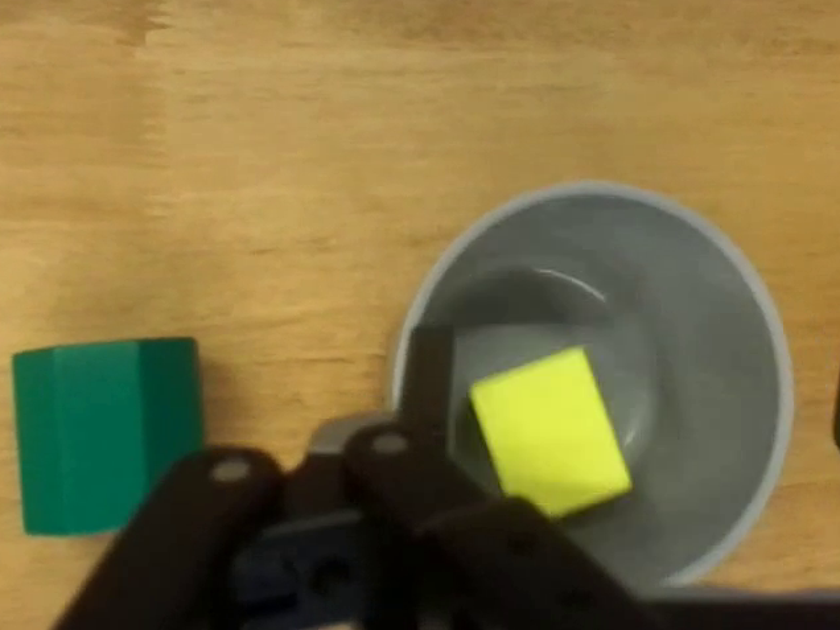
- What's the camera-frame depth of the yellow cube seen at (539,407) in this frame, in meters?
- 0.215 m.
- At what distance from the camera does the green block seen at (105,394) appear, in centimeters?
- 19.6 cm.
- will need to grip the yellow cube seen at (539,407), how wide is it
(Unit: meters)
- 0.028 m.
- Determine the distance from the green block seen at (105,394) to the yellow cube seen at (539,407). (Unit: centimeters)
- 9.1 cm.
